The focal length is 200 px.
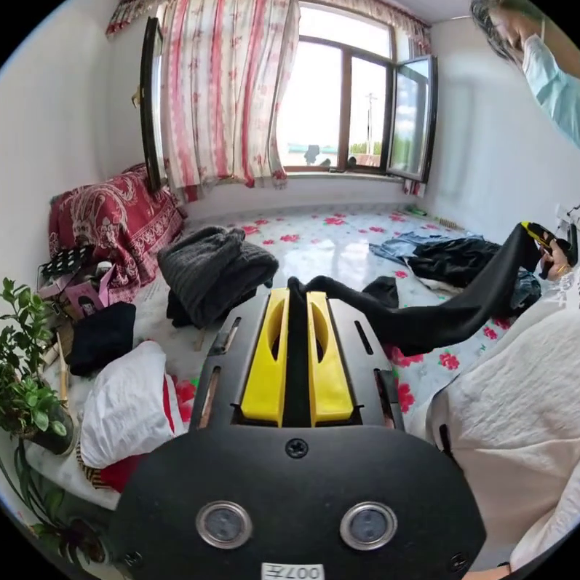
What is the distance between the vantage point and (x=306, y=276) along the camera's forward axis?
1.108m

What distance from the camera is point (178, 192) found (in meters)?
1.514

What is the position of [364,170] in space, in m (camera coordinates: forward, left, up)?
(2.088, -0.866, 1.425)

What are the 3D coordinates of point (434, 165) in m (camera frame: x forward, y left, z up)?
(1.813, -1.735, 1.526)

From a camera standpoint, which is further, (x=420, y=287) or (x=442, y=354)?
(x=420, y=287)

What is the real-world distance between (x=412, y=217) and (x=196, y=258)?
2.453m

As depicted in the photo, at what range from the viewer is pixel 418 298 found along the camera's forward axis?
0.956 metres

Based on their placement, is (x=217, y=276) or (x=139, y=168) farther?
(x=139, y=168)

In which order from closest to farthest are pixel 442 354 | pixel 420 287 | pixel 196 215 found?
pixel 442 354 → pixel 420 287 → pixel 196 215

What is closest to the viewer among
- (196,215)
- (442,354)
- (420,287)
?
(442,354)

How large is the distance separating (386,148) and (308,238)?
1.729 m

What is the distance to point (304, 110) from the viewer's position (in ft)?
5.221

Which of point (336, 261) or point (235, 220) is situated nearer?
point (336, 261)

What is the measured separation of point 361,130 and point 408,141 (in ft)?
2.049

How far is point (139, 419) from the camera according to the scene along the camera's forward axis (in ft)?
1.117

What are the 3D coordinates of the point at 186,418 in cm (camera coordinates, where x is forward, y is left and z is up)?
(51.1, 32.4, -39.1)

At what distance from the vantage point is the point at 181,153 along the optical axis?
1.345 m

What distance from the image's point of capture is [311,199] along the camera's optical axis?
198.3 centimetres

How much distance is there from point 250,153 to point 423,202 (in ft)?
7.342

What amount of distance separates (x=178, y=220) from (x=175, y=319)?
3.847 feet

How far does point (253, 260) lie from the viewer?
0.775 m

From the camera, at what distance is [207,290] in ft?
2.192

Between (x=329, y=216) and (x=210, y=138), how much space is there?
1.316 meters
